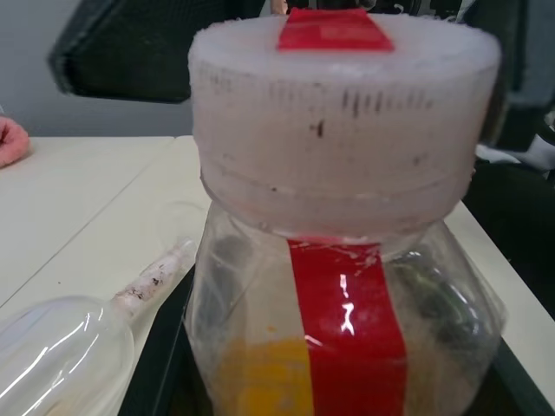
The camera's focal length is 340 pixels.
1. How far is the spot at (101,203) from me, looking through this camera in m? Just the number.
0.415
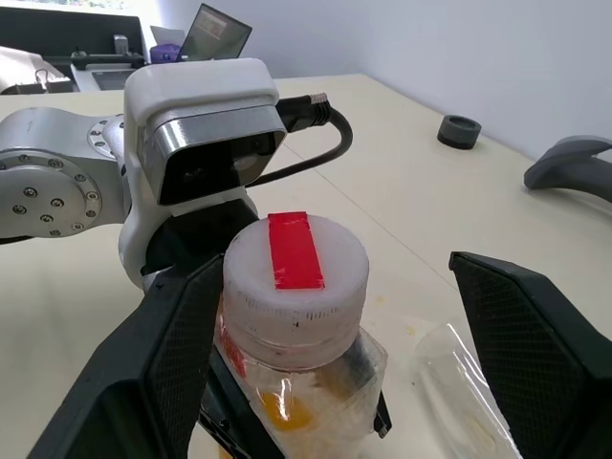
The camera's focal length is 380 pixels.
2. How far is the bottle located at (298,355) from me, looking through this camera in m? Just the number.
0.100
